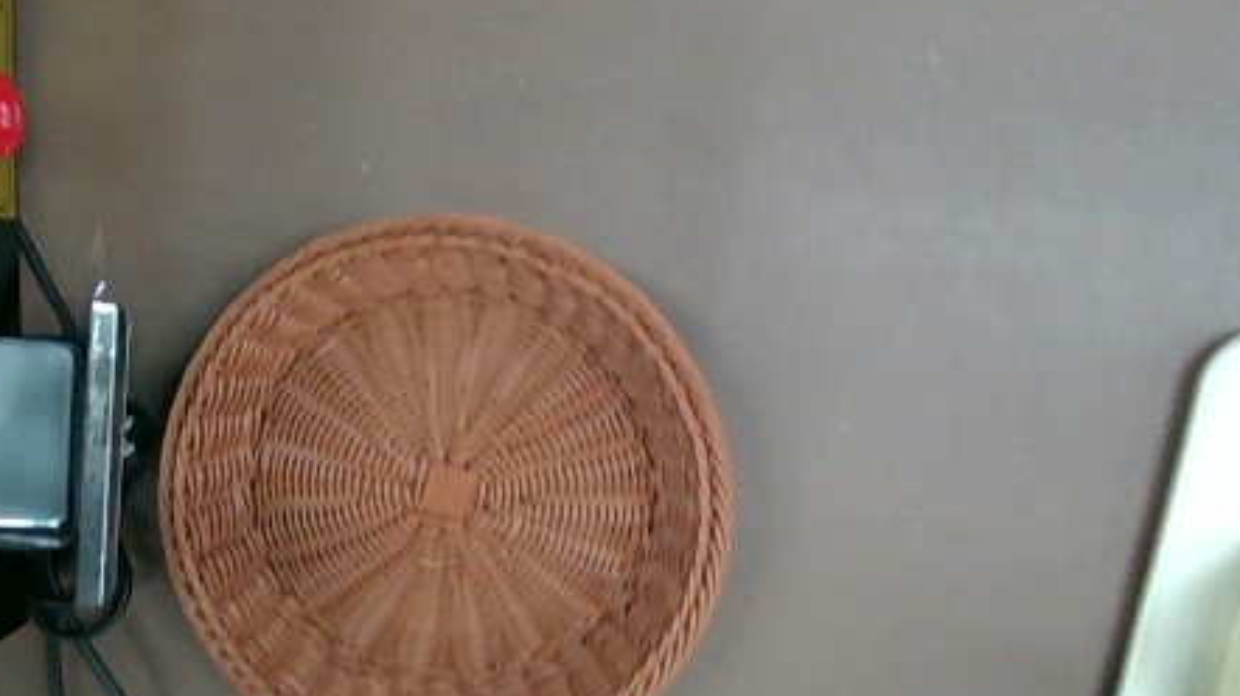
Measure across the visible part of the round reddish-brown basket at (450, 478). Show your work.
Real size ~ 29.1 cm
Opposite edges: (161, 498), (730, 498)
Apparent size = 730 - 161 = 569 px
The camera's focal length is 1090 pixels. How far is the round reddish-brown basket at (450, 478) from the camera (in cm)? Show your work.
Depth = focal length * real size / apparent size = 1090 * 29.1 / 569 = 55.7 cm
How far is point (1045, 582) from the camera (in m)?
0.592
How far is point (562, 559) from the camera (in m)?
0.592
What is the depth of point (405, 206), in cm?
58.7
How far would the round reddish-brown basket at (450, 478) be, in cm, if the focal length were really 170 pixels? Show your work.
Depth = focal length * real size / apparent size = 170 * 29.1 / 569 = 8.7 cm
